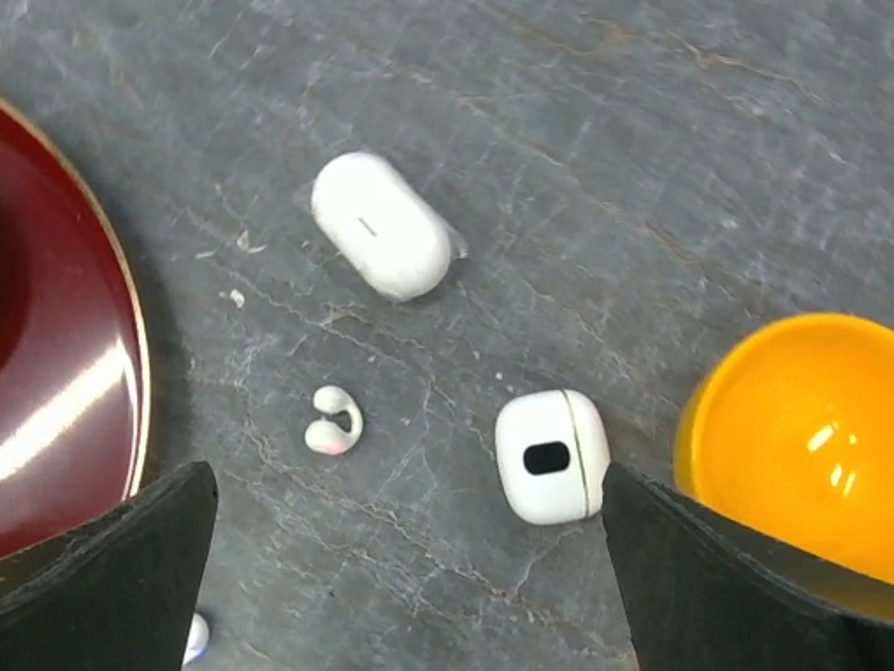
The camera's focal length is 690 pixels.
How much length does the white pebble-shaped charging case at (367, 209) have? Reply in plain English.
About 67 millimetres, I think.
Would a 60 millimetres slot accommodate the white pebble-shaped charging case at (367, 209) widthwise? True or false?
true
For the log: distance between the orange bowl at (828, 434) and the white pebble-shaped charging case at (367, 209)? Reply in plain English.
Close to 209 millimetres.
